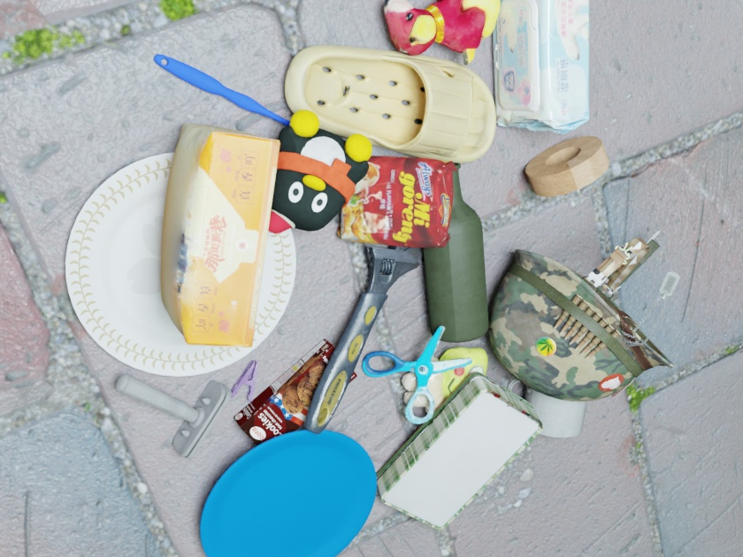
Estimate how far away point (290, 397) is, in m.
0.934
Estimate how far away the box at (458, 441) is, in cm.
101.9
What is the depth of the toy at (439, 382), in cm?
101.8
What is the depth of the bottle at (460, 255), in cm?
95.3
